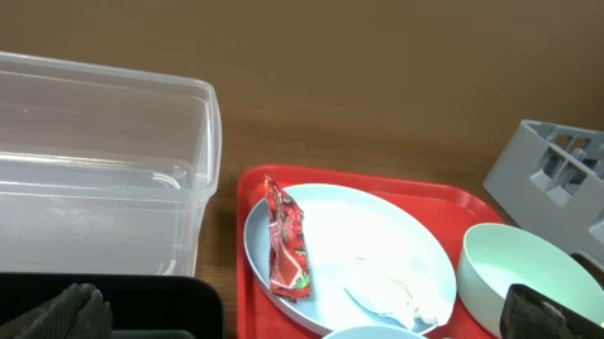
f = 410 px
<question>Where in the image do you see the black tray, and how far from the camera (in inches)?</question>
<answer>column 153, row 309, 10.4 inches</answer>
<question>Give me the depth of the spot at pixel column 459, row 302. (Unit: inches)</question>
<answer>The spot at pixel column 459, row 302 sits about 13.9 inches away.</answer>
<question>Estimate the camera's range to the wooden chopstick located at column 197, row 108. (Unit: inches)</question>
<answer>I don't see the wooden chopstick anywhere in the frame.</answer>
